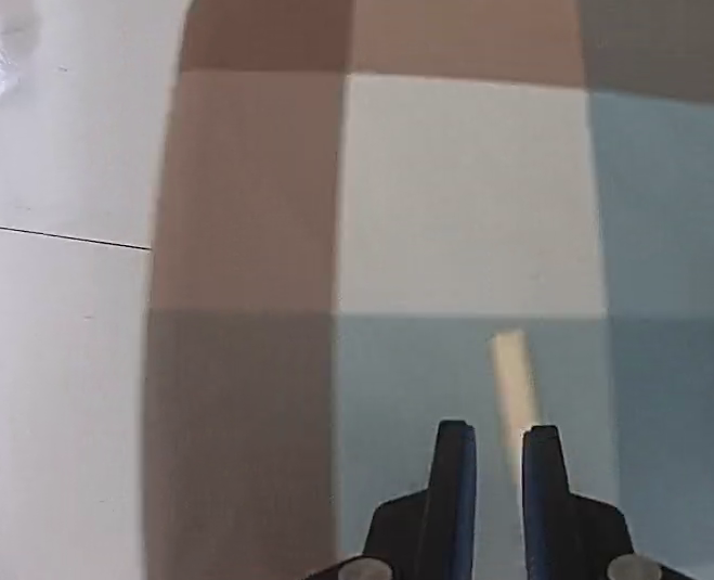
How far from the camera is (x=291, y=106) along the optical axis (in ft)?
0.494

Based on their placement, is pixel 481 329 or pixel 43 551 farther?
pixel 43 551

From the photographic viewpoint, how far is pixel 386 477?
13.2 cm

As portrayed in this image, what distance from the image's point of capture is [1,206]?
61.7 cm

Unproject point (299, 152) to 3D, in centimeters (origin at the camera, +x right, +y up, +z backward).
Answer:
(-1.3, 3.1, -14.8)

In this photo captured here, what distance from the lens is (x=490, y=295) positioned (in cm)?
14.0

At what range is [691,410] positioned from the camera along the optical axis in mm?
133

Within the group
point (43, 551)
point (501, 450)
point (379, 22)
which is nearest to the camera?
point (501, 450)

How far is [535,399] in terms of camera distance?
0.134m

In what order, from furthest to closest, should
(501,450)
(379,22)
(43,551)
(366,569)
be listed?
(43,551), (379,22), (501,450), (366,569)

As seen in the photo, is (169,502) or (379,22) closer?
(169,502)

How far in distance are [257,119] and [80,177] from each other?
0.540 m

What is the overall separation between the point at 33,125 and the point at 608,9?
64.5 centimetres

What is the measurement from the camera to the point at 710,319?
0.137 meters

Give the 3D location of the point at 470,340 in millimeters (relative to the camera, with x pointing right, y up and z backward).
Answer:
(24, -11, -138)

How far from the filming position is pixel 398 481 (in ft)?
0.430

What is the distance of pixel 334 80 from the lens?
5.97 inches

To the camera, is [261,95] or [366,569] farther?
[261,95]

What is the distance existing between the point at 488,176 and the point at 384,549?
88 millimetres

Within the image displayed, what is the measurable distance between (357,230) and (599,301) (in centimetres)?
5.5

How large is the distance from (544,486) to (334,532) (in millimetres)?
54

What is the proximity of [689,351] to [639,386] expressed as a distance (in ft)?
0.048

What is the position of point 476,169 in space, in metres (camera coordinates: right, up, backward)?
(0.026, 0.027, -0.146)
